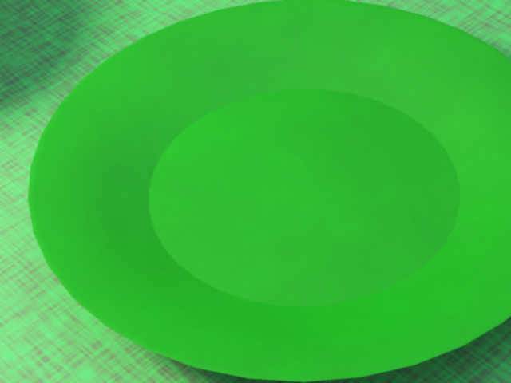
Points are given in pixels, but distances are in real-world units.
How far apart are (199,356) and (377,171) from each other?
153 millimetres

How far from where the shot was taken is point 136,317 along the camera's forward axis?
567 millimetres

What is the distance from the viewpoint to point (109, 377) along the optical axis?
56.7 cm

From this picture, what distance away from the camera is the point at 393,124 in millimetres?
672

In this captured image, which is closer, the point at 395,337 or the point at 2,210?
the point at 395,337

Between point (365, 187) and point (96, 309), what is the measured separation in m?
0.15

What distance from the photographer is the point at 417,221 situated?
0.62 metres

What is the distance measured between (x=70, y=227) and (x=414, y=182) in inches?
6.66

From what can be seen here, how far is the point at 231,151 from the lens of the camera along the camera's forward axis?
0.66 m

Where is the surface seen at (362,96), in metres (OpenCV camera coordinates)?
(0.056, -0.051, 0.689)

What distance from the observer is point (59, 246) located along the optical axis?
1.961 feet

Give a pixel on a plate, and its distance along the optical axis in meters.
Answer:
(286, 190), 0.641 meters

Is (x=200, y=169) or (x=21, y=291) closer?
(x=21, y=291)

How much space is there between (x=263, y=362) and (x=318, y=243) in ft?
0.29

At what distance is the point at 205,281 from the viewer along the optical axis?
1.969 feet

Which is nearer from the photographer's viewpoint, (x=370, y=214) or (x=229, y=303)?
(x=229, y=303)

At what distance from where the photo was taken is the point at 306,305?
587 millimetres

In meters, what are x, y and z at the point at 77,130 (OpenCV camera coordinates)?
(-0.090, -0.031, 0.658)
